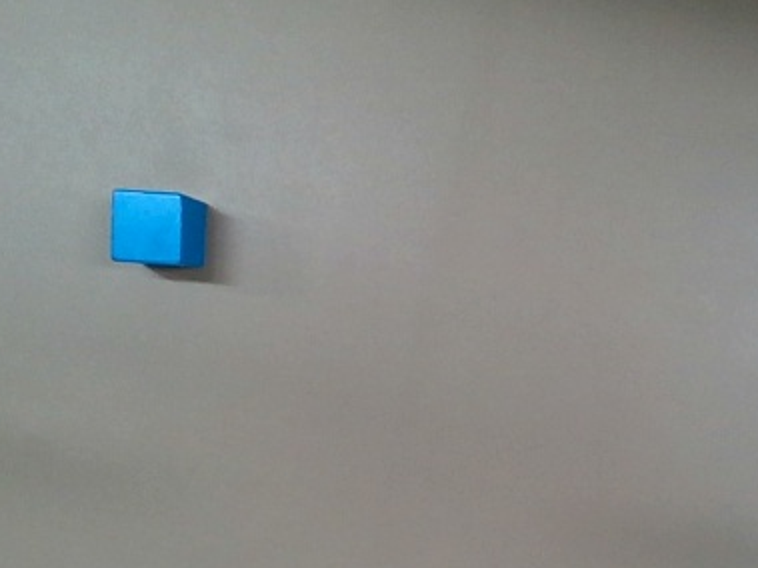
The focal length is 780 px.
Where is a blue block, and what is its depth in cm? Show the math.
Pixel: (157, 225)
Edge pixels: (112, 226), (204, 231)
Span in the image = sqrt((204 - 112)**2 + (231 - 226)**2) = 92 px
True span ~ 6.1 cm
Distance = focal length * true span / span in the image = 780 * 6.1 / 92 = 51.7 cm
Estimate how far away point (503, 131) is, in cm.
56.2
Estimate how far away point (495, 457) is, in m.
0.590
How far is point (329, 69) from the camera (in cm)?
56.1
